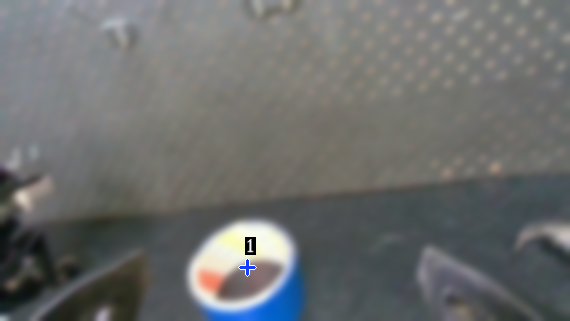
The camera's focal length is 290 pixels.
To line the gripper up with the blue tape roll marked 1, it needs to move 38 millimeters to the left.
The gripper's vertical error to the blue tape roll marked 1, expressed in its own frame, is 156 millimeters down.
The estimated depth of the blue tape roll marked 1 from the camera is 292 millimeters.
